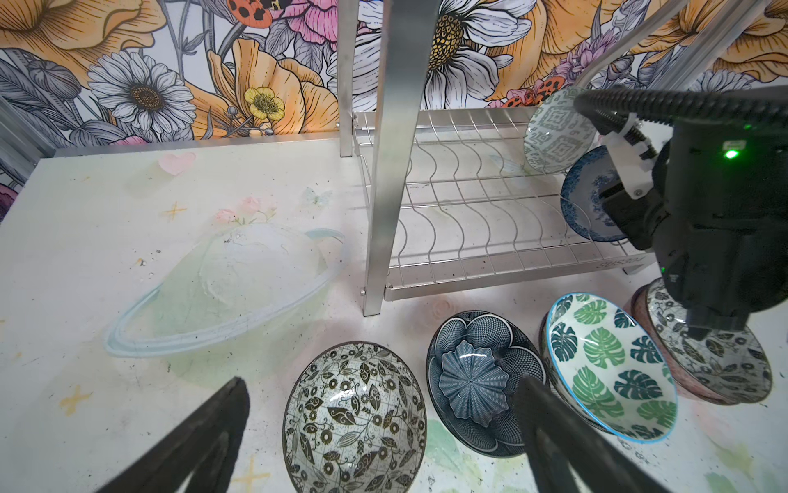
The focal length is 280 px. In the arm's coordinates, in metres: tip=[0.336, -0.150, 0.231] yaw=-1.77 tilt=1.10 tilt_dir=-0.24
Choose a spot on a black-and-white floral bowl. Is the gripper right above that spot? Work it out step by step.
Black-and-white floral bowl: pixel (356, 420)
Where the gripper would land: (363, 434)
Error right in the picture ≈ -0.006 m
Error up in the picture ≈ 0.011 m
Picture right, in the arm's axes = (cos(yaw), sin(yaw)) = (cos(-1.77), sin(-1.77)) = (-0.198, -0.980)
Picture up, in the arm's axes = (-sin(yaw), cos(yaw)) = (0.980, -0.198)
Move = error right × picture right + error up × picture up = -0.006 × (-0.198, -0.980) + 0.011 × (0.980, -0.198) = (0.012, 0.004) m
Target = tip + move = (0.336, -0.150) + (0.012, 0.004) = (0.348, -0.146) m
Distance to move = √(0.012² + 0.004²) = 0.013 m
Lined up (within 0.02 m)? 0.013 < 0.02, so yes
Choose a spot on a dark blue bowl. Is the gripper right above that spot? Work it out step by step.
Dark blue bowl: pixel (473, 379)
Where the gripper would land: (363, 434)
Error right in the picture ≈ 0.116 m
Error up in the picture ≈ 0.045 m
Picture right, in the arm's axes = (cos(yaw), sin(yaw)) = (cos(-1.77), sin(-1.77)) = (-0.198, -0.980)
Picture up, in the arm's axes = (-sin(yaw), cos(yaw)) = (0.980, -0.198)
Move = error right × picture right + error up × picture up = 0.116 × (-0.198, -0.980) + 0.045 × (0.980, -0.198) = (0.021, -0.123) m
Target = tip + move = (0.336, -0.150) + (0.021, -0.123) = (0.357, -0.273) m
Distance to move = √(0.021² + (-0.123)²) = 0.125 m
Lined up (within 0.02 m)? 0.125 ≥ 0.02, so no
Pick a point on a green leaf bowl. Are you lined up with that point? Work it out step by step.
Green leaf bowl: pixel (609, 367)
Where the gripper would land: (363, 434)
Error right in the picture ≈ 0.261 m
Error up in the picture ≈ 0.054 m
Picture right, in the arm's axes = (cos(yaw), sin(yaw)) = (cos(-1.77), sin(-1.77)) = (-0.198, -0.980)
Picture up, in the arm's axes = (-sin(yaw), cos(yaw)) = (0.980, -0.198)
Move = error right × picture right + error up × picture up = 0.261 × (-0.198, -0.980) + 0.054 × (0.980, -0.198) = (0.001, -0.266) m
Target = tip + move = (0.336, -0.150) + (0.001, -0.266) = (0.337, -0.416) m
Distance to move = √(0.001² + (-0.266)²) = 0.266 m
Lined up (within 0.02 m)? 0.266 ≥ 0.02, so no
